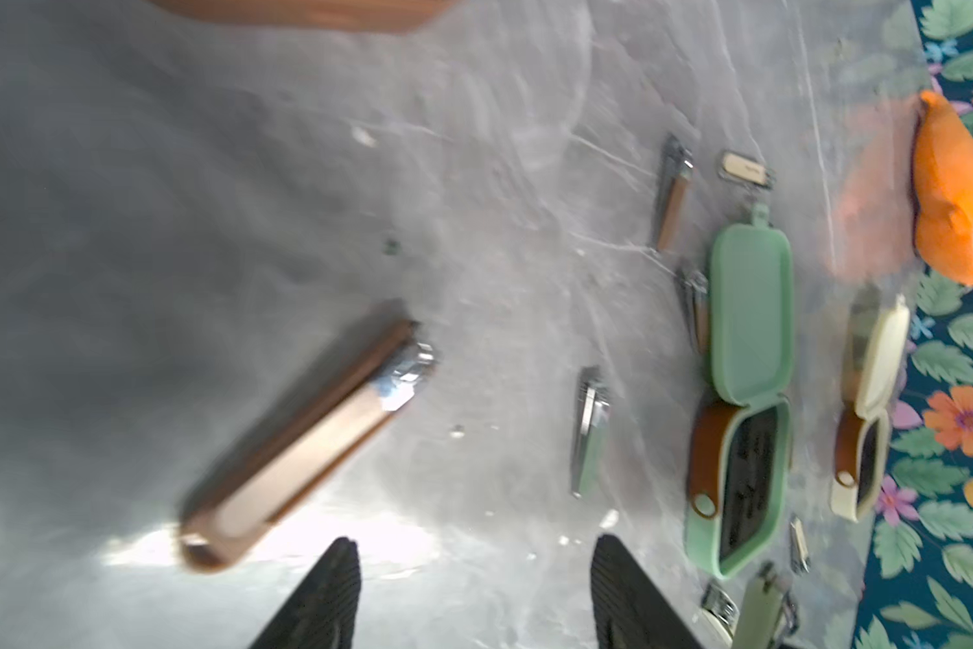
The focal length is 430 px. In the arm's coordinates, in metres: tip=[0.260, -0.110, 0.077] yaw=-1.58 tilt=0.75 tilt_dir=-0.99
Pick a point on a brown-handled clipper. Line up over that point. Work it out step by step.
Brown-handled clipper: pixel (330, 428)
Where the gripper would land: (367, 459)
Offset right in the image: about -0.015 m
Offset up in the image: about 0.016 m
Image right, in the arm's axes = (cos(yaw), sin(yaw)) = (cos(-1.58), sin(-1.58)) = (-0.009, -1.000)
Image up, in the arm's axes = (-sin(yaw), cos(yaw)) = (1.000, -0.009)
Move = offset right * image right + offset up * image up = -0.015 * (-0.009, -1.000) + 0.016 * (1.000, -0.009) = (0.016, 0.015) m
New position = tip + move = (0.260, -0.110) + (0.016, 0.015) = (0.276, -0.095) m
Distance to move = sqrt(0.016^2 + 0.015^2) = 0.022 m
Already lined up (within 0.02 m)? 0.022 >= 0.02, so no
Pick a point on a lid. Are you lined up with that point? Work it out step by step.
Lid: pixel (749, 261)
Where the gripper would land: (367, 459)
Offset right in the image: about 0.269 m
Offset up in the image: about 0.064 m
Image right, in the arm's axes = (cos(yaw), sin(yaw)) = (cos(-1.58), sin(-1.58)) = (-0.009, -1.000)
Image up, in the arm's axes = (-sin(yaw), cos(yaw)) = (1.000, -0.009)
Move = offset right * image right + offset up * image up = 0.269 * (-0.009, -1.000) + 0.064 * (1.000, -0.009) = (0.062, -0.270) m
New position = tip + move = (0.260, -0.110) + (0.062, -0.270) = (0.322, -0.380) m
Distance to move = sqrt(0.062^2 + (-0.270)^2) = 0.277 m
Lined up (within 0.02 m)? 0.277 >= 0.02, so no
